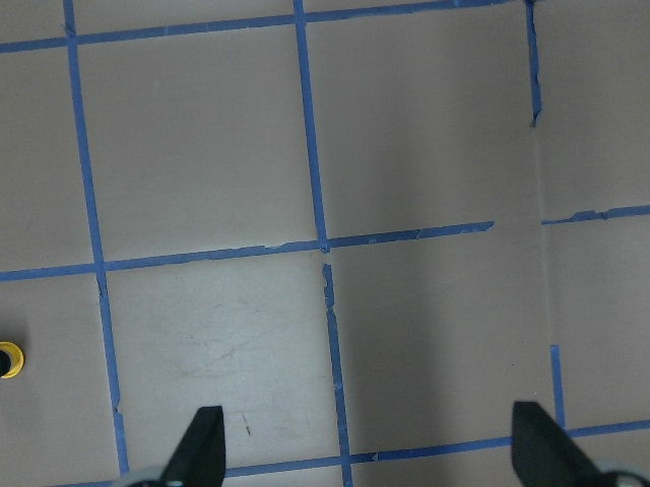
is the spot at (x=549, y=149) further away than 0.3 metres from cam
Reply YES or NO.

YES

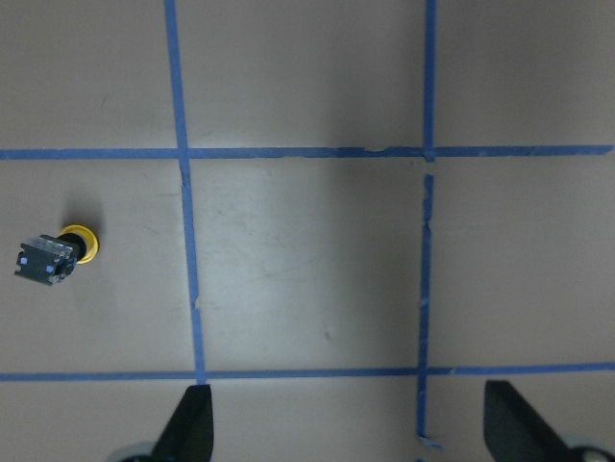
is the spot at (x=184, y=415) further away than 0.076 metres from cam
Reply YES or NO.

YES

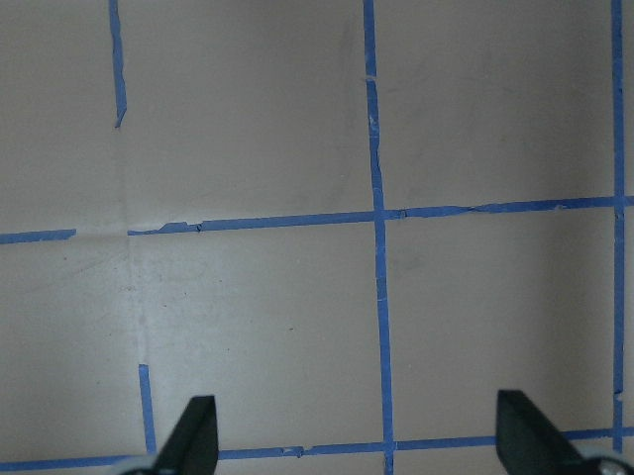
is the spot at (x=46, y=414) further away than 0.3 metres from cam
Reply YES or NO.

YES

